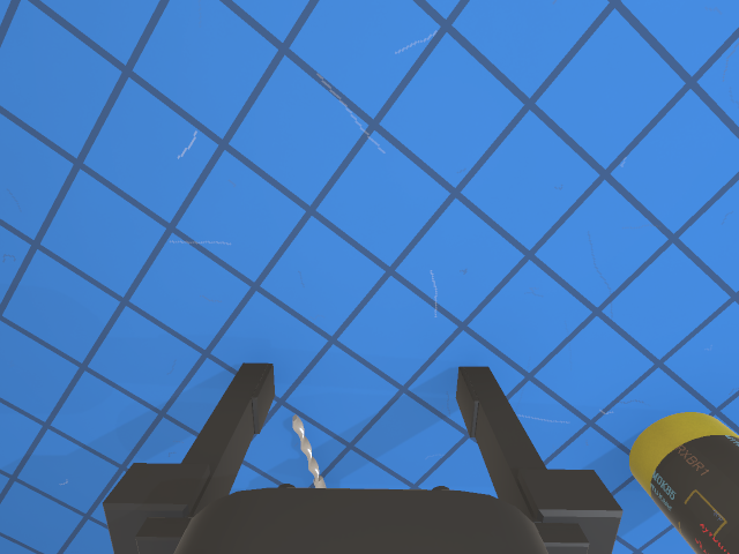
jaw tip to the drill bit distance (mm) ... 46
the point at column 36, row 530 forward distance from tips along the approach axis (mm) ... 5
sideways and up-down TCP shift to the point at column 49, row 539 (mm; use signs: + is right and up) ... -165, -97
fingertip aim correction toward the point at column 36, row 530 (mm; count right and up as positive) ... -170, -91
